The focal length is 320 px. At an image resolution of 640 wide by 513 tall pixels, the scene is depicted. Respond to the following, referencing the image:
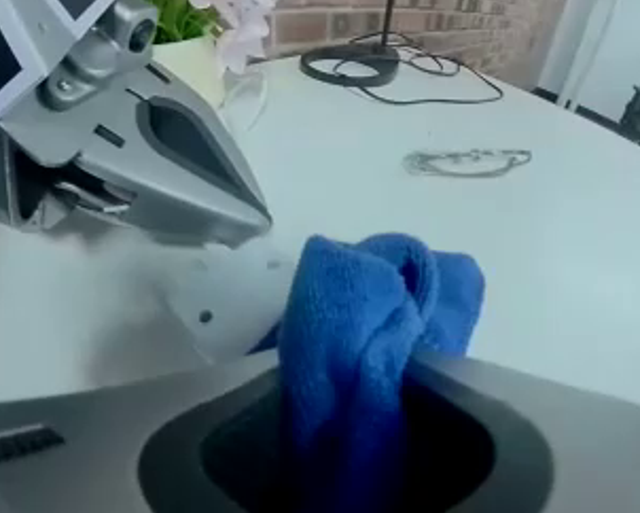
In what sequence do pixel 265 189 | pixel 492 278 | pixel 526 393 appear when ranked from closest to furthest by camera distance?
pixel 526 393 → pixel 492 278 → pixel 265 189

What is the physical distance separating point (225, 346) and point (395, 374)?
100 mm

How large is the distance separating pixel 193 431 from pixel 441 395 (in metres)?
0.055

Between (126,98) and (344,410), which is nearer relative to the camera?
(344,410)

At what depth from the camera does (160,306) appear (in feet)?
0.548

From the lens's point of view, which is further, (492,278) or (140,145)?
(492,278)

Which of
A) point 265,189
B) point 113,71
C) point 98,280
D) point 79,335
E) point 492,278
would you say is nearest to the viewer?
point 113,71

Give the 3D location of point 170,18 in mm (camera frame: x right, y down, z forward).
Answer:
(-140, -200, 220)

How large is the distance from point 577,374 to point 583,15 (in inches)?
147.87

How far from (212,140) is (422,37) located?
0.796 metres

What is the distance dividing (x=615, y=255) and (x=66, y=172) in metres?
0.372

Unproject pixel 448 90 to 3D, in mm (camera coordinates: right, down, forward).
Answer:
(197, -251, 419)

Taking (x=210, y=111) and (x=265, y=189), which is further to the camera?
(x=265, y=189)

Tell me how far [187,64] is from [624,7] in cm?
372.9

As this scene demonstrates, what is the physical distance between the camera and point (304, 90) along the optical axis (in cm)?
36.1

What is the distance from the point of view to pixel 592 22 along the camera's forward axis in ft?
5.939

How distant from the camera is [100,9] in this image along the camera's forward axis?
0.285ft

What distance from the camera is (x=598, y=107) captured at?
2286 millimetres

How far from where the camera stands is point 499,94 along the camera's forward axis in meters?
0.442

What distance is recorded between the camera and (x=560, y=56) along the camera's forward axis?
7.476 feet

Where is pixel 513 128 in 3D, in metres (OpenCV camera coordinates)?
(0.259, -0.162, 0.353)

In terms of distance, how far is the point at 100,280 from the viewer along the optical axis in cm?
17.2

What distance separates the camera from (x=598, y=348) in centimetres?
15.8
